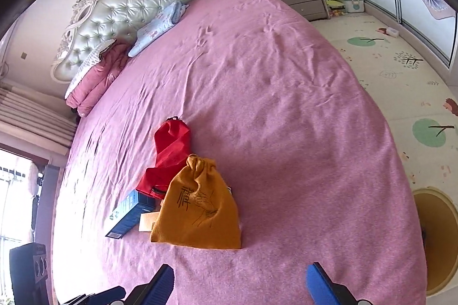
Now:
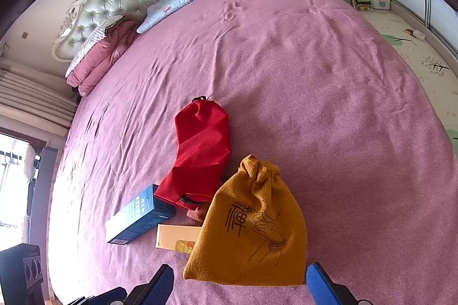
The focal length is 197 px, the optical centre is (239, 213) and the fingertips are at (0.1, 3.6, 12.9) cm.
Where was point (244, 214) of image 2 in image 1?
[188, 194]
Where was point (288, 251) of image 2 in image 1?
[217, 216]
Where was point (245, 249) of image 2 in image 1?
[190, 217]
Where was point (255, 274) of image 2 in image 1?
[199, 236]
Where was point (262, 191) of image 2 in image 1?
[199, 177]
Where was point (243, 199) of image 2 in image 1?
[188, 183]
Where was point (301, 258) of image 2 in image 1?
[232, 224]
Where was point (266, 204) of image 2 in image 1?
[200, 184]
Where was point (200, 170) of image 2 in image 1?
[165, 169]
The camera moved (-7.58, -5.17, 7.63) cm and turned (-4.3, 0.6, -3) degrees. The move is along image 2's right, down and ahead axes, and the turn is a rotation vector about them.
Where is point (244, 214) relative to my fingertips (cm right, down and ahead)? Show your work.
In image 1: (188, 194)
Lens distortion: small
With the camera's turn undone = (188, 194) rotated by (4.3, -0.6, 3) degrees = (187, 176)
Disparity in x = 187 - 244 = -57 px
Pixels from centre = 187 - 239 = -52 px
Depth = (focal length * move right - pixels from centre * move ahead) / disparity = (197 * (-7.58) - (-52) * 7.63) / (-57) = (-1493.26 - (-396.76)) / (-57) = -1096.5 / (-57) = 19.2 cm
Right of the camera = (x - centre x) * depth / focal length = (244 - 239) * 19.2 / 197 = 0.5 cm
Down from the camera = (y - centre y) * depth / focal length = (214 - 213) * 19.2 / 197 = 0.1 cm
From the fingertips = (right, down, depth) - fingertips = (0.5, 0.1, 19.2) - (0.1, 3.6, 12.9) = (0.4, -3.5, 6.3) cm
Is that point where the fingertips would close? no
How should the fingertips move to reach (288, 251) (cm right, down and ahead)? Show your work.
In image 1: (217, 216)
Lens distortion: small
With the camera's turn undone = (217, 216) rotated by (4.3, -0.6, 3) degrees = (215, 200)
Disparity in x = 215 - 288 = -73 px
Pixels from centre = 215 - 239 = -24 px
Depth = (focal length * move right - pixels from centre * move ahead) / disparity = (197 * (-7.58) - (-24) * 7.63) / (-73) = (-1493.26 - (-183.12)) / (-73) = -1310.14 / (-73) = 17.9 cm
Right of the camera: about 4.6 cm
Down from the camera: about 3.6 cm
From the fingertips = (right, down, depth) - fingertips = (4.6, 3.6, 17.9) - (0.1, 3.6, 12.9) = (4.5, 0.0, 5.0) cm
Is that point where the fingertips would close? no
